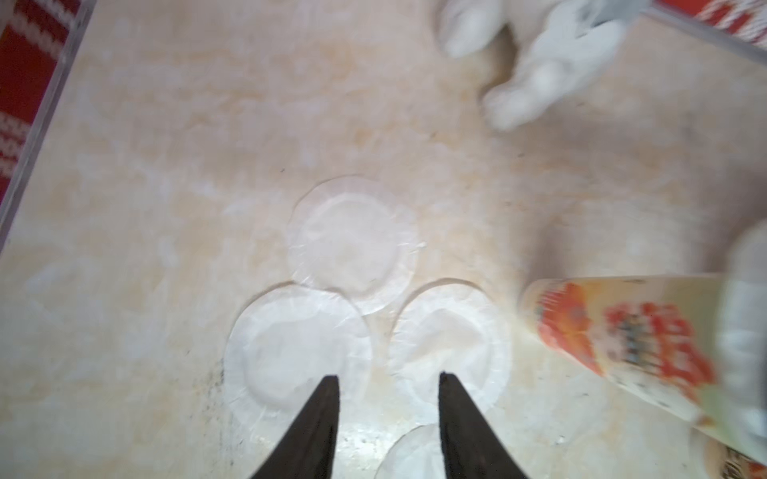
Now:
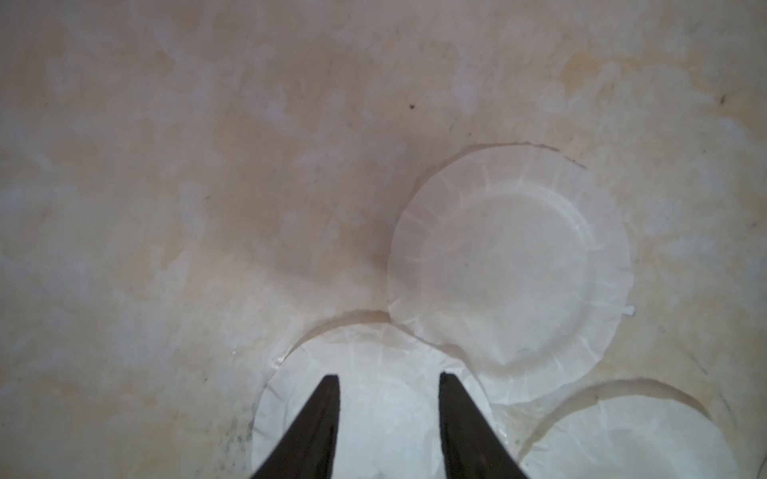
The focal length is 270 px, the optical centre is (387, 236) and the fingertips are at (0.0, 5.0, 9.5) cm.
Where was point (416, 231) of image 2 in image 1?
[297, 231]
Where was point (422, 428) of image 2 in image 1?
[327, 341]
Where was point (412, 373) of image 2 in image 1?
[313, 310]
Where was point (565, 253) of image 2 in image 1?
[380, 223]
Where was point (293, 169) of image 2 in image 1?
[224, 215]
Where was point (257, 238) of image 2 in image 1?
[208, 259]
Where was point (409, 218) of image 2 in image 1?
[292, 226]
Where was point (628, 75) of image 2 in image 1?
[386, 134]
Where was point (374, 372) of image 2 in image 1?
[291, 315]
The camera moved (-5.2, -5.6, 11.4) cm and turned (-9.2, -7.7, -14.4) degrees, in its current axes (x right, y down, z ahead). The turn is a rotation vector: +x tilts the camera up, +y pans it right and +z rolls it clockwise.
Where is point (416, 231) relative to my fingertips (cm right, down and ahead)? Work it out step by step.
Same point in image 1: (297, 231)
Lens distortion: small
Corrected for the turn = (297, 231) rotated by (9.2, 7.7, 14.4) degrees = (343, 171)
Disparity in x = 343 - 416 = -73 px
Pixels from centre = 343 - 387 = -44 px
Depth = (focal length * move right - pixels from centre * move ahead) / disparity = (270 * (-5.2) - (-44) * 11.4) / (-73) = (-1404 - (-501.6)) / (-73) = -902.4 / (-73) = 12.4 cm
Right of the camera = (x - centre x) * depth / focal length = (416 - 387) * 12.4 / 270 = 1.3 cm
Down from the camera = (y - centre y) * depth / focal length = (231 - 236) * 12.4 / 270 = -0.2 cm
Offset = (right, down, depth) - fingertips = (1.3, -0.2, 12.4) - (0.0, 5.0, 9.5) = (1.3, -5.2, 2.9) cm
Between the fingers? no
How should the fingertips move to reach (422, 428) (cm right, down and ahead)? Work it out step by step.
Same point in image 1: (327, 341)
Lens distortion: small
Corrected for the turn = (327, 341) rotated by (9.2, 7.7, 14.4) degrees = (348, 280)
Disparity in y = 280 - 428 = -148 px
Pixels from centre = 280 - 236 = 44 px
Depth = (focal length * move down - pixels from centre * move ahead) / disparity = (270 * (-5.6) - 44 * 11.4) / (-148) = (-1512 - 501.6) / (-148) = -2013.6 / (-148) = 13.6 cm
Right of the camera: about 1.8 cm
Down from the camera: about 9.1 cm
Offset = (right, down, depth) - fingertips = (1.8, 9.1, 13.6) - (0.0, 5.0, 9.5) = (1.8, 4.1, 4.1) cm
Between the fingers? no
